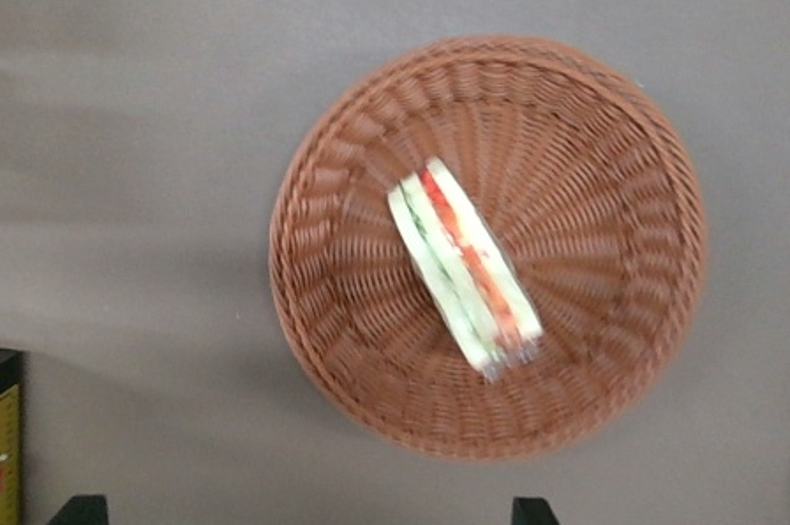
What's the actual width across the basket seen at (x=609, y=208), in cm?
Just about 29.2 cm.
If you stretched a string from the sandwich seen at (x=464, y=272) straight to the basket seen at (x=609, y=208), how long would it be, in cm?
Roughly 13.9 cm in a straight line.
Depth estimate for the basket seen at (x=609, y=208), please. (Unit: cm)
Roughly 49.3 cm.
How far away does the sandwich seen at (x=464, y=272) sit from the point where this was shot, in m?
Maybe 0.427 m.
